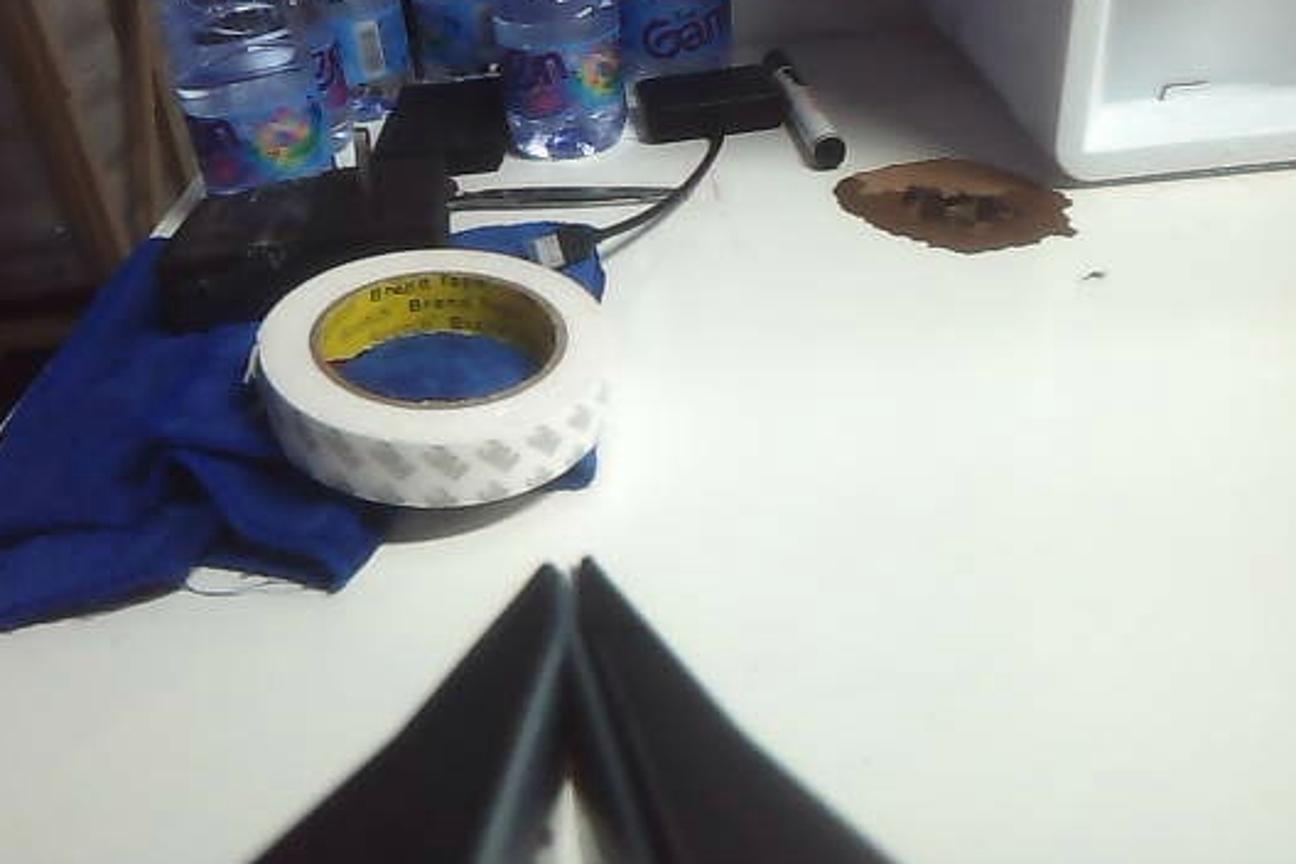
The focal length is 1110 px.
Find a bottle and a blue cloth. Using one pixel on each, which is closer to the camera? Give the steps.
Bottle: at (234, 47), depth: about 51.4 cm
Blue cloth: at (136, 467), depth: about 37.2 cm
Comparison: 37.2 < 51.4
Closer: blue cloth
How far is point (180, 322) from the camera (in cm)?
43.1
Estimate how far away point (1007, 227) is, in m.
0.47
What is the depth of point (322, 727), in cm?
29.9
